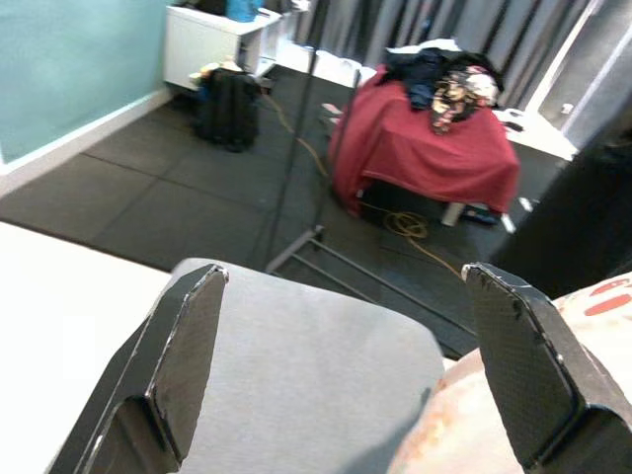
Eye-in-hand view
The surface at x=187, y=429 and the surface at x=166, y=420 sit about 1.0cm from each other.
Looking at the surface at x=166, y=420 and the surface at x=374, y=381, the one further back is the surface at x=374, y=381.
The depth offset of the surface at x=300, y=393 relative to the surface at x=187, y=429 is 50.9cm.
